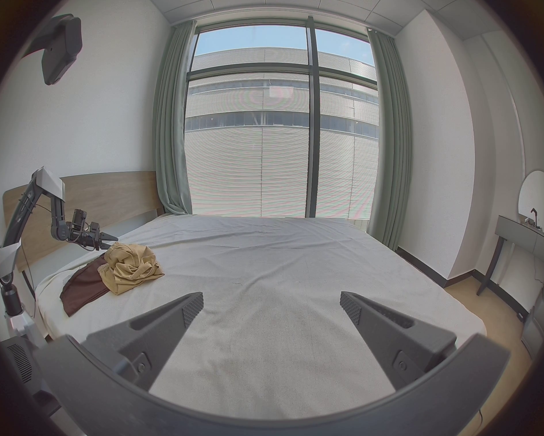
1. Depth of point (x=335, y=106) from the viewer, in m?
1.25 m.
2. From where this photo was taken, how far away is point (x=366, y=130), in m?
1.29 m.
3. is point (x=403, y=264) closer than 0.3 m to the camera
Write 1 for yes and 0 for no.
0
4. What distance separates point (x=224, y=116) from the camera, in m?
1.32 m.
5. For this photo, is point (x=277, y=250) or point (x=330, y=108) closer to the camera?
Point (x=277, y=250).
